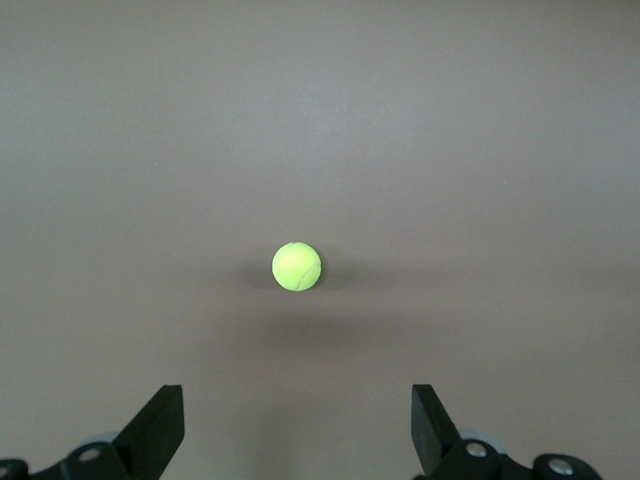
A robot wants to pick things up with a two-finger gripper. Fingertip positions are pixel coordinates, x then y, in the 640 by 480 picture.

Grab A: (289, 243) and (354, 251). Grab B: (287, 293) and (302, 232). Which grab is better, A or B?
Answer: B

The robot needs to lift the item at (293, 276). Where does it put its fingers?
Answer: [[268, 253], [326, 275]]

